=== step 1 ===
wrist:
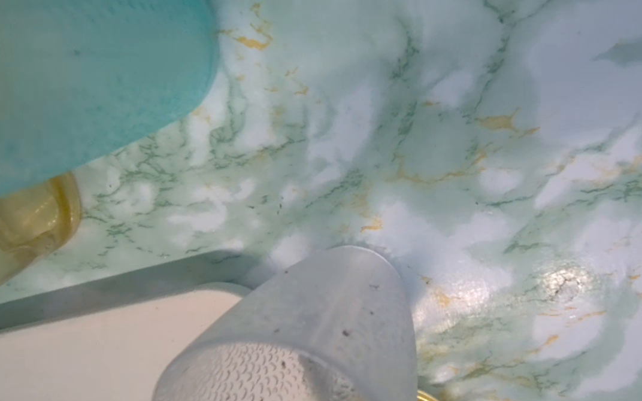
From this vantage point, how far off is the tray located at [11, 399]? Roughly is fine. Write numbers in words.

twenty-eight centimetres

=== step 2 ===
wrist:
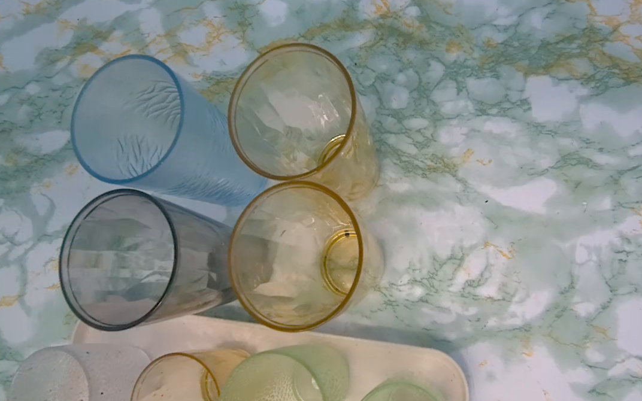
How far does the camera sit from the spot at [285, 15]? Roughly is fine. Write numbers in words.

forty-four centimetres

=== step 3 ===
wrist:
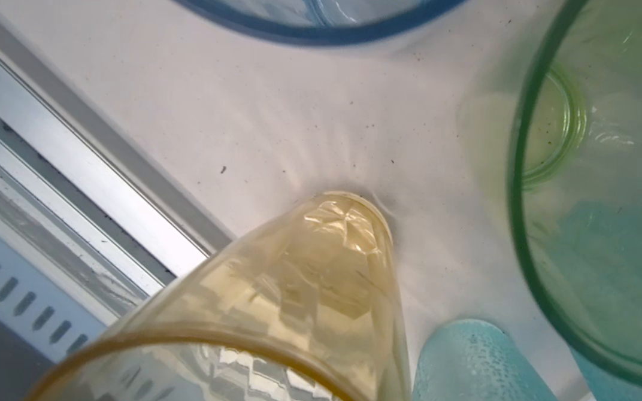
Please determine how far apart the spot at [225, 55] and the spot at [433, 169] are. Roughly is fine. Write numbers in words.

eleven centimetres

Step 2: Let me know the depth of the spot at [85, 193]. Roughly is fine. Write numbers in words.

forty-eight centimetres

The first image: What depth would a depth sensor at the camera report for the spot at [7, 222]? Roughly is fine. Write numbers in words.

nineteen centimetres

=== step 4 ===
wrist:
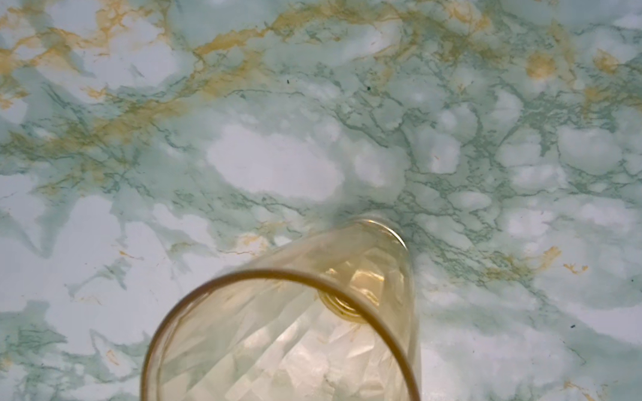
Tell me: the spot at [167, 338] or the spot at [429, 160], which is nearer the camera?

the spot at [167, 338]

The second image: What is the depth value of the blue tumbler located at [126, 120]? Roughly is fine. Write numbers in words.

thirty-three centimetres

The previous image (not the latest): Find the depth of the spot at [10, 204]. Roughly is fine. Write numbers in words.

twenty-four centimetres

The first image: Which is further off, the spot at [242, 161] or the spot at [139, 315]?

the spot at [139, 315]

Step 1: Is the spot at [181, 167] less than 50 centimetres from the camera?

yes

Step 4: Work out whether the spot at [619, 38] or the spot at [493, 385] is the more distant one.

the spot at [493, 385]

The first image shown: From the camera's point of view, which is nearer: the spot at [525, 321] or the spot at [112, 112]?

the spot at [112, 112]

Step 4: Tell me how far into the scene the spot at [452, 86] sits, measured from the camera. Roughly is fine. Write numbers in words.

twenty-two centimetres

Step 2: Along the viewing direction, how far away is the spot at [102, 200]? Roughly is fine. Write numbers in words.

thirty centimetres

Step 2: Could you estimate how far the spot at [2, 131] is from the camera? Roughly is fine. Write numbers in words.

fifty-three centimetres

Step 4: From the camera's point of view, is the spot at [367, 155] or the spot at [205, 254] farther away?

the spot at [205, 254]

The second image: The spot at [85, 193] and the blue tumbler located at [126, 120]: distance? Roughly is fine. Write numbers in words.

nineteen centimetres

